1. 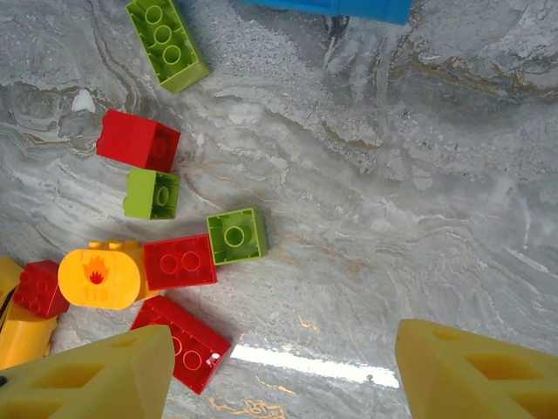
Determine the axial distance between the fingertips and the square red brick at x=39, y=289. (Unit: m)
0.127m

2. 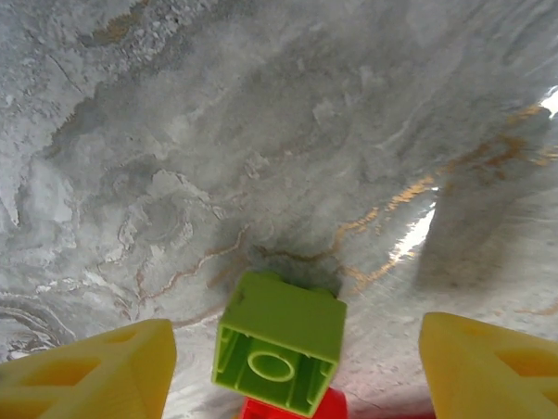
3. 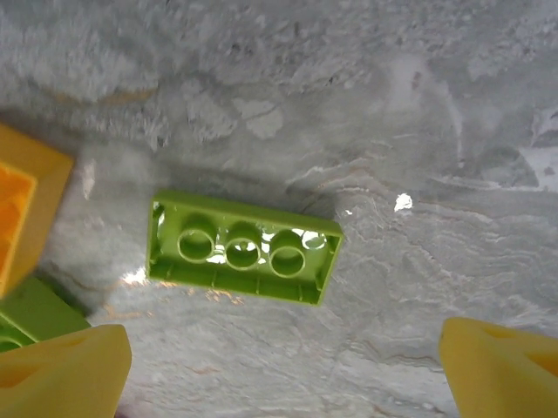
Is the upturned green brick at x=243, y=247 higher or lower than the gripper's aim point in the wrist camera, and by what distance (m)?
Up 0.008m

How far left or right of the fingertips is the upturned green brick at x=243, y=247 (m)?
Left 0.014m

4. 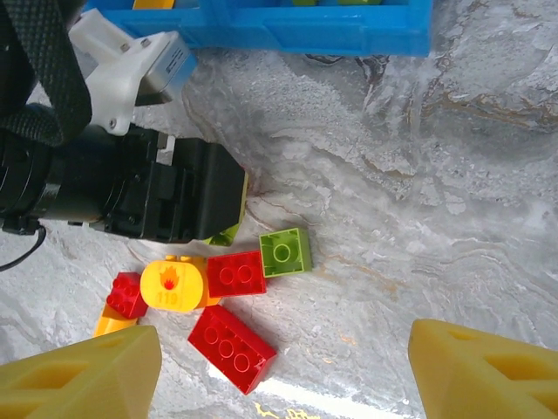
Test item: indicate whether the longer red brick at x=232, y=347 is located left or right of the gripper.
Left

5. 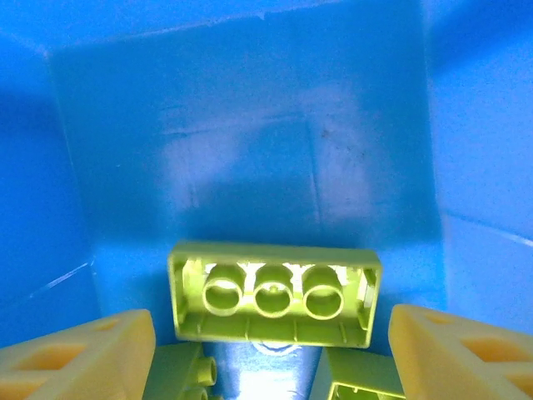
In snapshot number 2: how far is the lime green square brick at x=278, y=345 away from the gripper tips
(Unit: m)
0.007m

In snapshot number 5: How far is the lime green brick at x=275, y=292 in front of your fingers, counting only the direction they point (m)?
0.018m

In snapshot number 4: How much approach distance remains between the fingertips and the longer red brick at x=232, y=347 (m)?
0.115m

